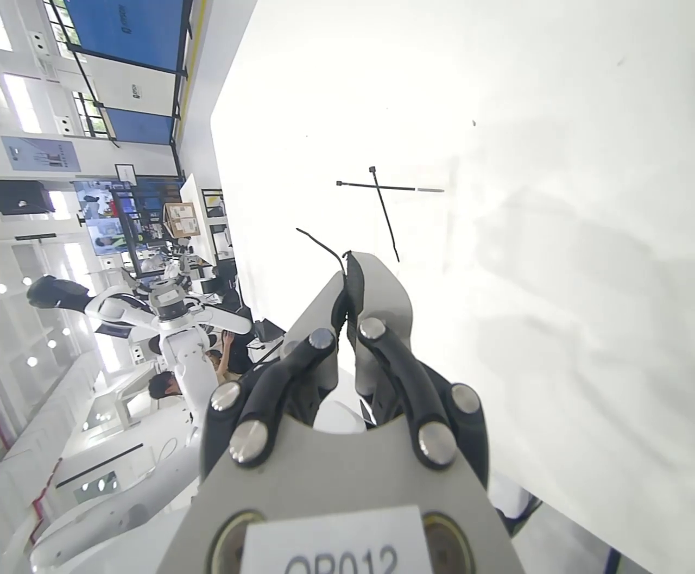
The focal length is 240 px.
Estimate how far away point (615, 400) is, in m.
0.143
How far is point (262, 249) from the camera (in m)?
0.618
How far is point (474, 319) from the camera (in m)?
0.206
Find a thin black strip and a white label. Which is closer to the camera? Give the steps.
Thin black strip: pixel (141, 445), depth: about 358.8 cm
White label: pixel (384, 541), depth: about 4.3 cm
Depths: 4.3 < 358.8
Closer: white label
